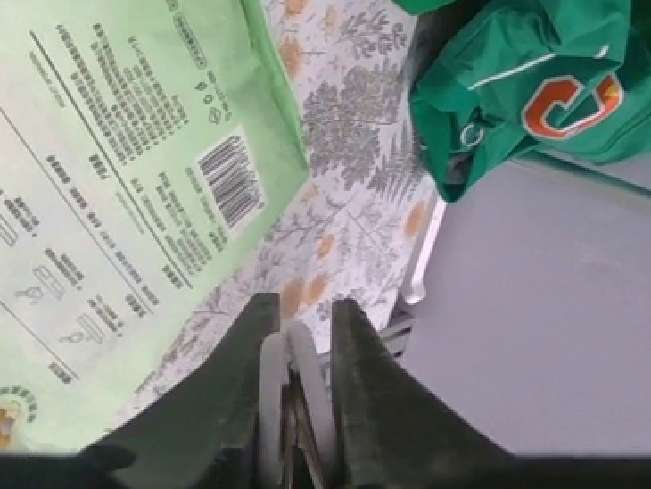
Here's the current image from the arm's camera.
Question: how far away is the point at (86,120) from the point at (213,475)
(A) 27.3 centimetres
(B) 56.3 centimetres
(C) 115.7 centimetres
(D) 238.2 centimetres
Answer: A

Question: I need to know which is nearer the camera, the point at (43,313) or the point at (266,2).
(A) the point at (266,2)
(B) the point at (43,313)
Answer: B

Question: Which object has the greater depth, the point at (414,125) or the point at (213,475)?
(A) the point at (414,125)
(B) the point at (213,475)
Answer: A

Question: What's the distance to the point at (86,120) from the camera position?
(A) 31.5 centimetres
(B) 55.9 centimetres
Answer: A

